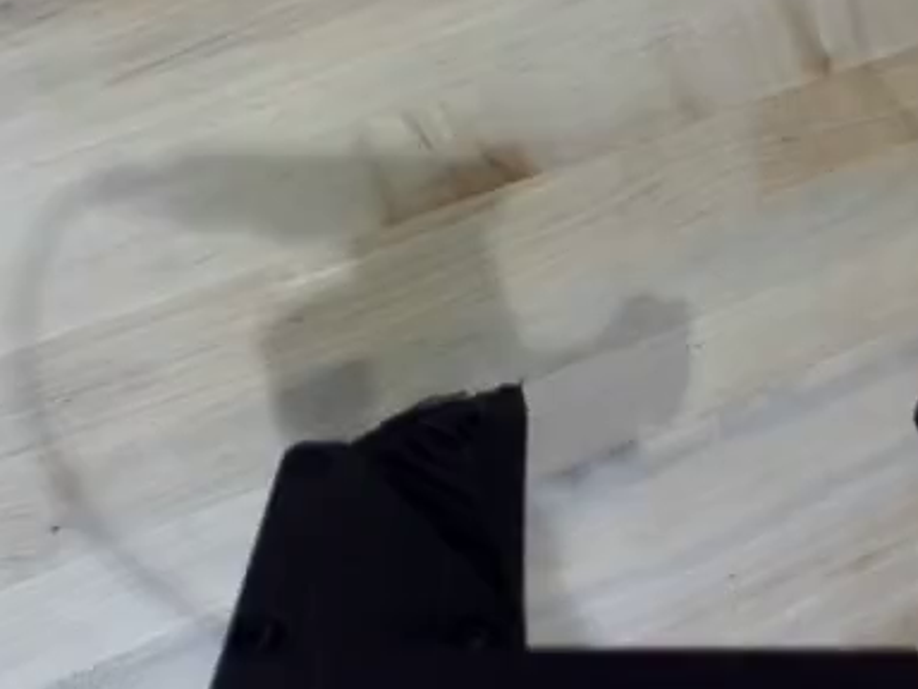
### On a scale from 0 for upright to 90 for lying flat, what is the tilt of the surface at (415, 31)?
Approx. 90°.

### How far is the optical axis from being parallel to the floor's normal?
Approx. 11°.

